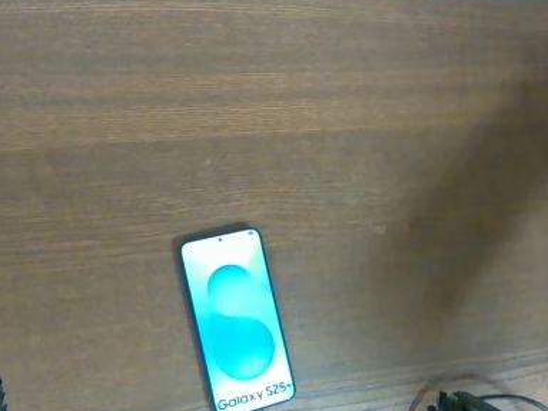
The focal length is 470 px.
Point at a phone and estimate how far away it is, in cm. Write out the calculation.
Location: (225, 267)
Edges: (218, 235), (257, 408)
Apparent size = sqrt((257 - 218)**2 + (408 - 235)**2) = 177 px
True size ~ 15.6 cm
Depth = focal length * true size / apparent size = 470 * 15.6 / 177 = 41.4 cm
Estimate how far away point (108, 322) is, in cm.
39.5
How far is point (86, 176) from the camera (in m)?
0.403
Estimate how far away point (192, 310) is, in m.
0.409
